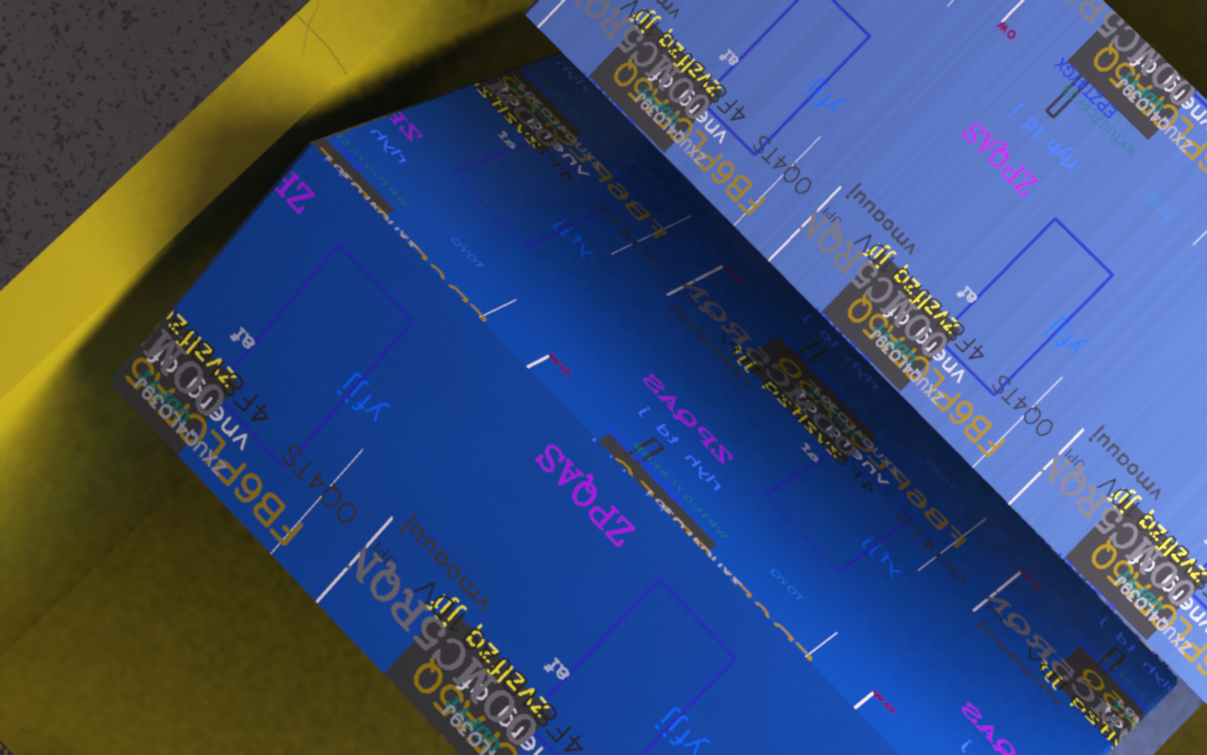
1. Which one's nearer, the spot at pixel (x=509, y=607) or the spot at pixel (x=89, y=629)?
spot at pixel (x=509, y=607)
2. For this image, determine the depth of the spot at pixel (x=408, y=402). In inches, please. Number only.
27.9
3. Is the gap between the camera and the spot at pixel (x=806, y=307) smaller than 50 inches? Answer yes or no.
yes
